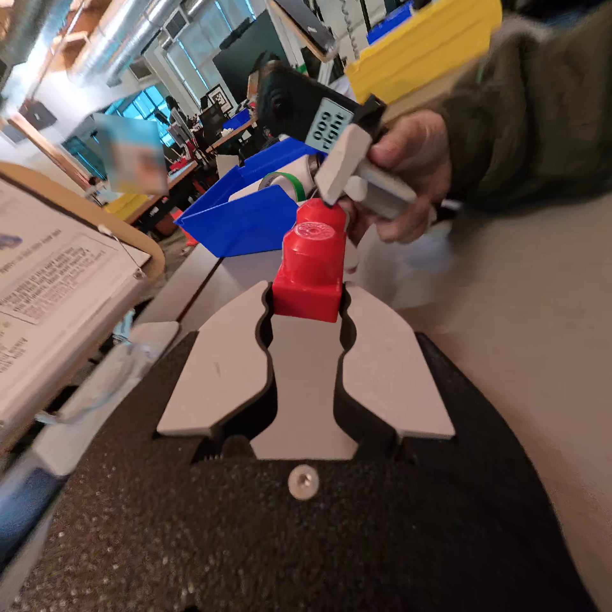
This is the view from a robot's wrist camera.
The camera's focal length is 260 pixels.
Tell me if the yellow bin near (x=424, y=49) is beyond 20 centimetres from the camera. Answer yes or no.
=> Yes
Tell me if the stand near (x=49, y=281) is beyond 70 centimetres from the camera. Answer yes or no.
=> No
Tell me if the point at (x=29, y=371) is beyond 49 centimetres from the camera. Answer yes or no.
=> No
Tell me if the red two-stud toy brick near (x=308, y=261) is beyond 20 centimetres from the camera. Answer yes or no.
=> No
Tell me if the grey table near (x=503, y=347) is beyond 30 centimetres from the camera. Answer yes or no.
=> No
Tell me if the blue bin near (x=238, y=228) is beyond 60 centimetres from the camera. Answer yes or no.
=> No
